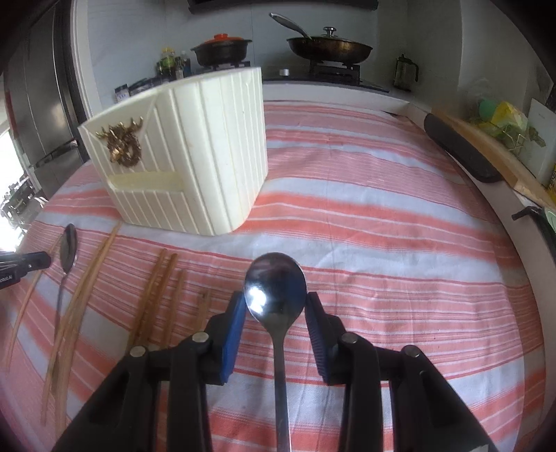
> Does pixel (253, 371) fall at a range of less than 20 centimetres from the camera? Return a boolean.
True
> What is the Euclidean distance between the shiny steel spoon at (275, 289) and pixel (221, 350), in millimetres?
49 millimetres.
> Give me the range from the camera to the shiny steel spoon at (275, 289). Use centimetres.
11.2 centimetres.
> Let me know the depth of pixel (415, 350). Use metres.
0.062 metres.
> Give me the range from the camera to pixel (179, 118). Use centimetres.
10.0 centimetres.
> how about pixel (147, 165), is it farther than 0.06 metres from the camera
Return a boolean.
True
